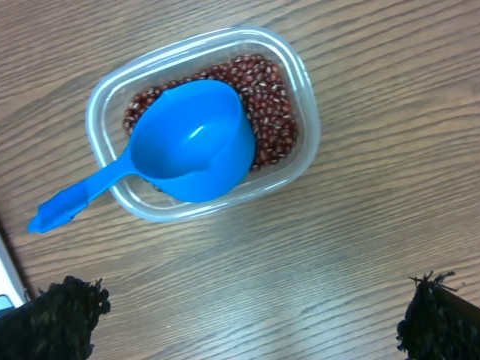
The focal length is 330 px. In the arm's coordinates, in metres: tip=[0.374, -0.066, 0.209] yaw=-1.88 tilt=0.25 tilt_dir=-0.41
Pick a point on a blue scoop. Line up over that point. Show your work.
Blue scoop: pixel (189, 151)
Spot straight below the gripper: (252, 189)
Offset right in the picture ≈ -0.052 m
Offset up in the picture ≈ 0.024 m
Picture right, in the arm's axes = (cos(yaw), sin(yaw)) = (cos(-1.88), sin(-1.88)) = (-0.304, -0.953)
Picture up, in the arm's axes = (-sin(yaw), cos(yaw)) = (0.953, -0.304)
Move = offset right * picture right + offset up * picture up = -0.052 * (-0.304, -0.953) + 0.024 * (0.953, -0.304) = (0.039, 0.042) m
Goal = tip + move = (0.374, -0.066) + (0.039, 0.042) = (0.413, -0.024) m
Distance to move = sqrt(0.039^2 + 0.042^2) = 0.057 m
Already lined up (within 0.02 m)? 0.057 >= 0.02, so no
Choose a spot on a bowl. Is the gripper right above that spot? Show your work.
Bowl: pixel (175, 60)
Spot straight below the gripper: (252, 189)
Offset right in the picture ≈ -0.054 m
Offset up in the picture ≈ 0.091 m
Picture right, in the arm's axes = (cos(yaw), sin(yaw)) = (cos(-1.88), sin(-1.88)) = (-0.304, -0.953)
Picture up, in the arm's axes = (-sin(yaw), cos(yaw)) = (0.953, -0.304)
Move = offset right * picture right + offset up * picture up = -0.054 * (-0.304, -0.953) + 0.091 * (0.953, -0.304) = (0.103, 0.024) m
Goal = tip + move = (0.374, -0.066) + (0.103, 0.024) = (0.477, -0.042) m
Distance to move = sqrt(0.103^2 + 0.024^2) = 0.106 m
Lined up (within 0.02 m)? 0.106 >= 0.02, so no
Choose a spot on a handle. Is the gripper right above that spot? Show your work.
Handle: pixel (71, 200)
Spot straight below the gripper: (252, 189)
Offset right in the picture ≈ -0.126 m
Offset up in the picture ≈ -0.004 m
Picture right, in the arm's axes = (cos(yaw), sin(yaw)) = (cos(-1.88), sin(-1.88)) = (-0.304, -0.953)
Picture up, in the arm's axes = (-sin(yaw), cos(yaw)) = (0.953, -0.304)
Move = offset right * picture right + offset up * picture up = -0.126 * (-0.304, -0.953) + (-0.004) * (0.953, -0.304) = (0.034, 0.121) m
Goal = tip + move = (0.374, -0.066) + (0.034, 0.121) = (0.408, 0.055) m
Distance to move = sqrt(0.034^2 + 0.121^2) = 0.126 m
Lined up (within 0.02 m)? 0.126 >= 0.02, so no
